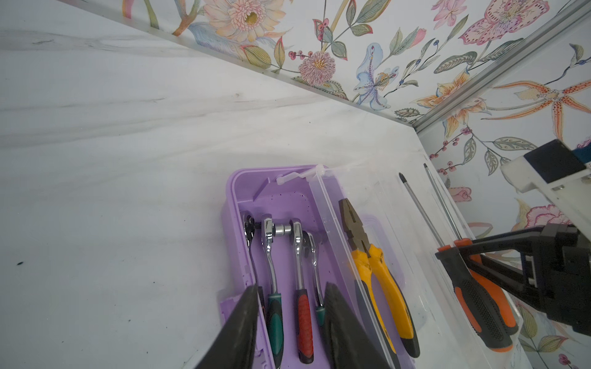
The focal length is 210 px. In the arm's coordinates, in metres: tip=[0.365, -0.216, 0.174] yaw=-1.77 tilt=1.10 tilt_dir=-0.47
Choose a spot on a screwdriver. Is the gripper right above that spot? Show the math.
Screwdriver: pixel (481, 296)
Where the gripper would land: (215, 311)
Offset right in the picture: about 0.243 m
Offset up in the picture: about 0.011 m
Picture right, in the arm's axes = (cos(yaw), sin(yaw)) = (cos(-1.77), sin(-1.77)) = (-0.198, -0.980)
Picture up, in the arm's axes = (-sin(yaw), cos(yaw)) = (0.980, -0.198)
Move = offset right * picture right + offset up * picture up = 0.243 * (-0.198, -0.980) + 0.011 * (0.980, -0.198) = (-0.037, -0.240) m
New position = tip + move = (0.365, -0.216) + (-0.037, -0.240) = (0.328, -0.456) m
Distance to move = sqrt((-0.037)^2 + (-0.240)^2) = 0.243 m
Lined up (within 0.02 m)? 0.243 >= 0.02, so no
